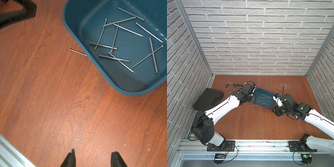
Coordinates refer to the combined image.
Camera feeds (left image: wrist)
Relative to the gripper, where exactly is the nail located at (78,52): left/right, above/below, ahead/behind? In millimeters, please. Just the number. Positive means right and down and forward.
[-44, -52, +236]
